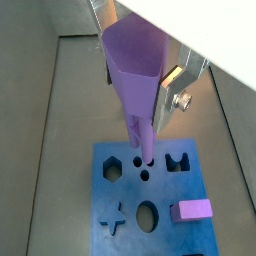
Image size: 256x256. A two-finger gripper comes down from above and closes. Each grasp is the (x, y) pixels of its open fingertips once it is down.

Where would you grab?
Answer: [[94, 228], [127, 207]]

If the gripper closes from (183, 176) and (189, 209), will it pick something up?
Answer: No

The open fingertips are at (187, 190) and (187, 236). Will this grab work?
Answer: Yes

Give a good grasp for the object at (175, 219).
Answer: [[186, 195], [191, 229]]

